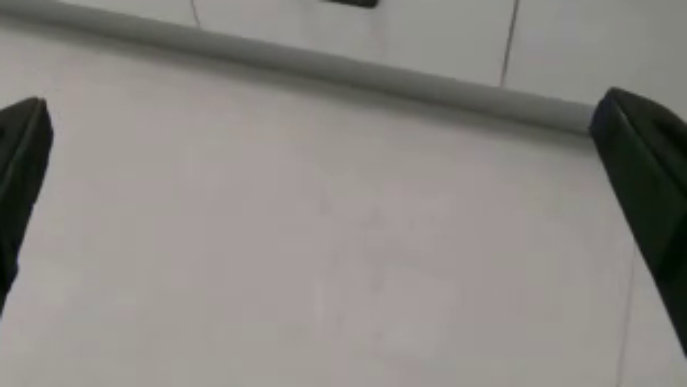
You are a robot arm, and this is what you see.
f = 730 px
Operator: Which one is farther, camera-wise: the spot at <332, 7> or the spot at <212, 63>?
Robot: spot at <212, 63>
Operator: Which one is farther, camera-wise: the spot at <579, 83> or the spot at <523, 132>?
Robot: spot at <523, 132>
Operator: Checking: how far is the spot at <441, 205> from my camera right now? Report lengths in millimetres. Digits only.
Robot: 872
